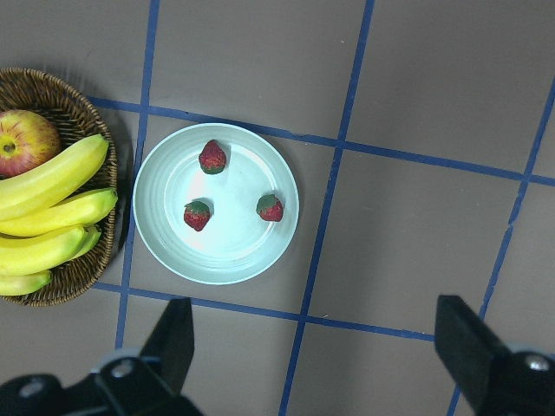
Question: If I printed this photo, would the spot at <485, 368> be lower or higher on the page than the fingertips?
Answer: Lower.

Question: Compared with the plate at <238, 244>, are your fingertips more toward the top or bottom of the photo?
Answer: Bottom.

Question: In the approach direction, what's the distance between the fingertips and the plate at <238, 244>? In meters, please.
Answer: 0.342

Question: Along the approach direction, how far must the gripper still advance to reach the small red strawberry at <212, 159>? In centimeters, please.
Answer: 31.2

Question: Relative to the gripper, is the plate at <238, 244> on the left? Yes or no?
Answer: Yes.

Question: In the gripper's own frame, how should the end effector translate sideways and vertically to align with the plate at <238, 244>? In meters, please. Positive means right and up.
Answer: [-0.078, -0.081]

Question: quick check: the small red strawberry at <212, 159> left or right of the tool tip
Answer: left

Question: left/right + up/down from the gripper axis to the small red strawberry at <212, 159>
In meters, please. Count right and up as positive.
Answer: [-0.100, 0.028]

